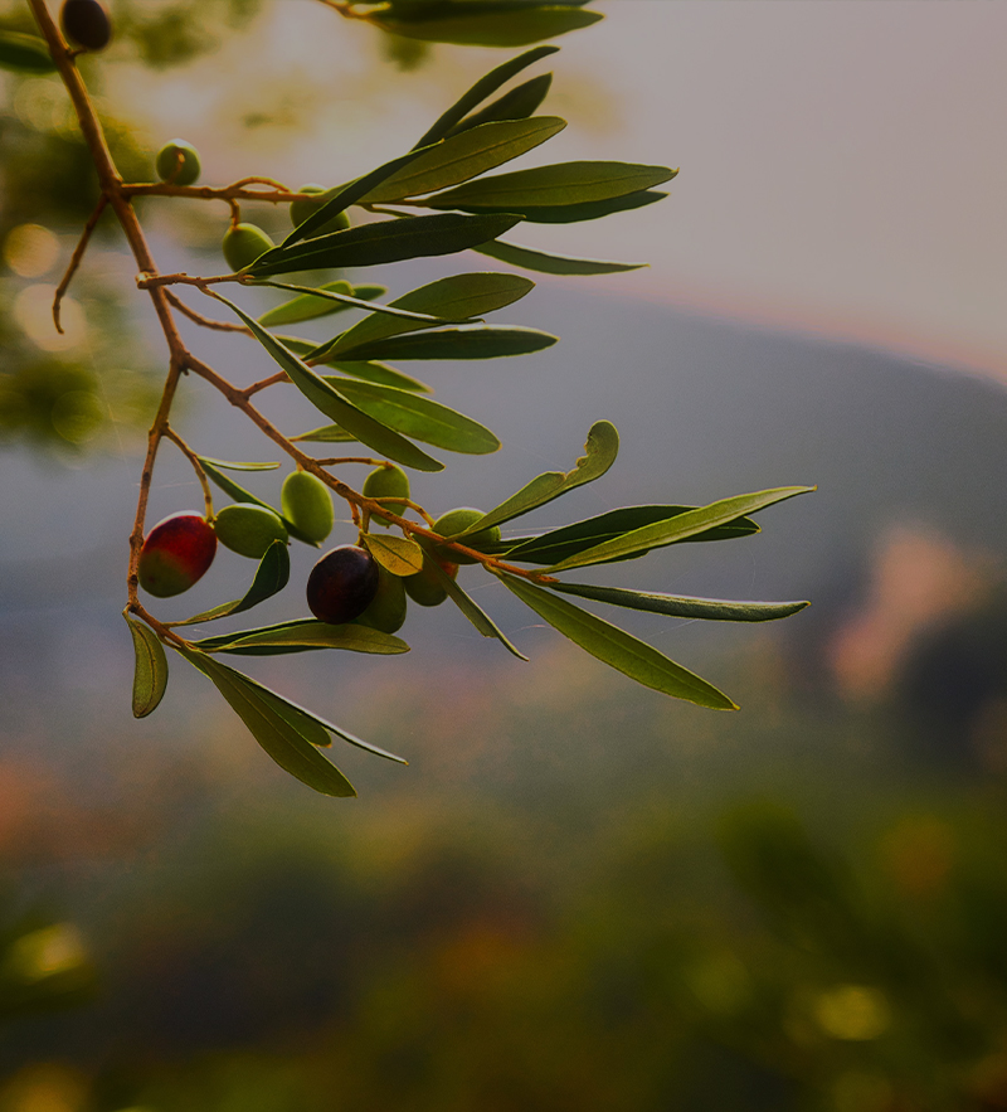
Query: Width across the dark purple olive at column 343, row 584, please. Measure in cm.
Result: That'd be about 1.3 cm.
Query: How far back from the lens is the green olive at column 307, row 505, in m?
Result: 0.239 m.
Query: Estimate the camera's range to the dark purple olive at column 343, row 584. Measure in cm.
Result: Approximately 21.1 cm.
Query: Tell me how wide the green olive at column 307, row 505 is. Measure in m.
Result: Something like 0.011 m.
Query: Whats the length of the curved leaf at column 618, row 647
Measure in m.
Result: Roughly 0.055 m at its longest.
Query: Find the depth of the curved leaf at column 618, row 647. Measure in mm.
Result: Depth: 216 mm.
